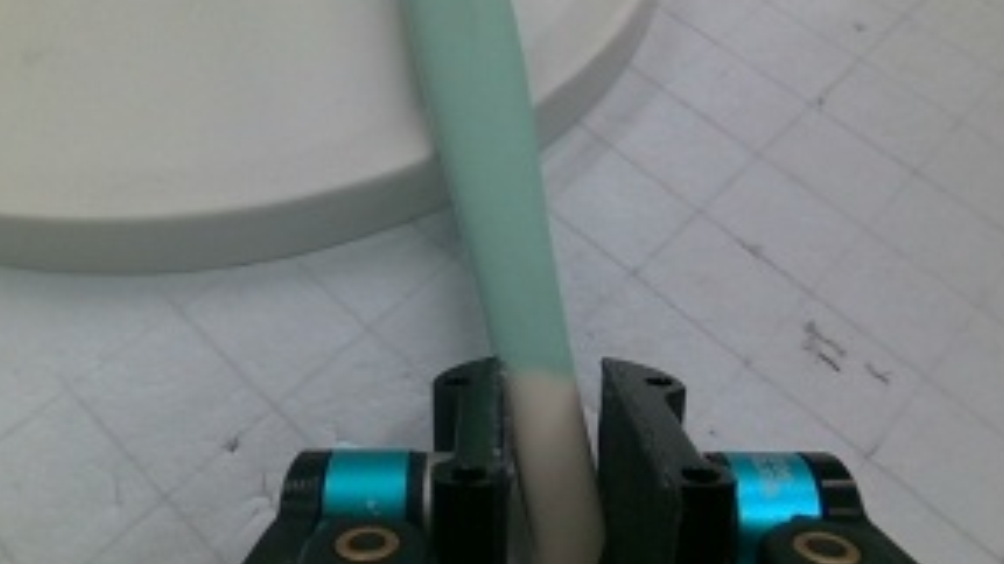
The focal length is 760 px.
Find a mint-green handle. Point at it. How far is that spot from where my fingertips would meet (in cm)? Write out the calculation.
Where the fingertips would meet: pixel (549, 430), depth ≈ 11.2 cm
Mint-green handle: pixel (460, 15), depth ≈ 11.8 cm
Ahead = object depth - fingertip depth = 11.8 - 11.2 = 0.6 cm
Right of the fingertips ≈ -1.3 cm
Down from the fingertips ≈ -6.4 cm
Straight-line distance = √(ahead² + right² + down²) = √(0.6² + (-1.3)² + (-6.4)²) = 6.6 cm
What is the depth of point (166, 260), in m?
0.120
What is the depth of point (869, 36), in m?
0.161
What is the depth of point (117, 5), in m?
0.134
